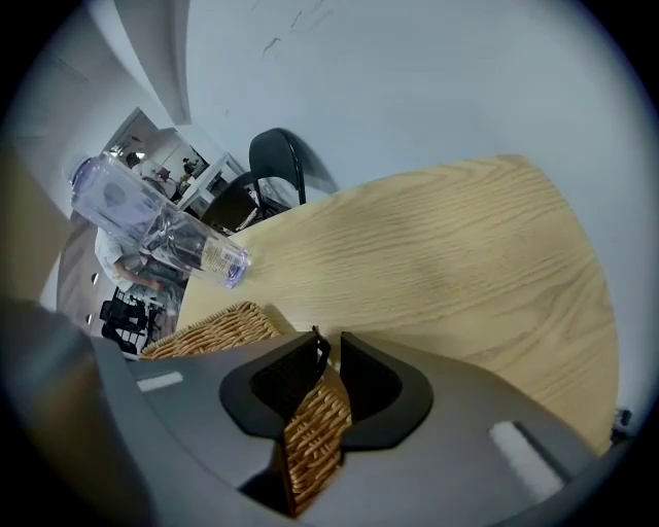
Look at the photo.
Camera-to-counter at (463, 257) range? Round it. 10 centimetres
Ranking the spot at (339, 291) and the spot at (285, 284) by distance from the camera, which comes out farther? the spot at (285, 284)
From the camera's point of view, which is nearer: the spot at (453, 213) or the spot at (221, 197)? the spot at (453, 213)
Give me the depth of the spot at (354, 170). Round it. 38 centimetres
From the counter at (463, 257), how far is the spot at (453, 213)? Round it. 4 centimetres
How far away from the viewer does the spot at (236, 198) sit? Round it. 80 centimetres
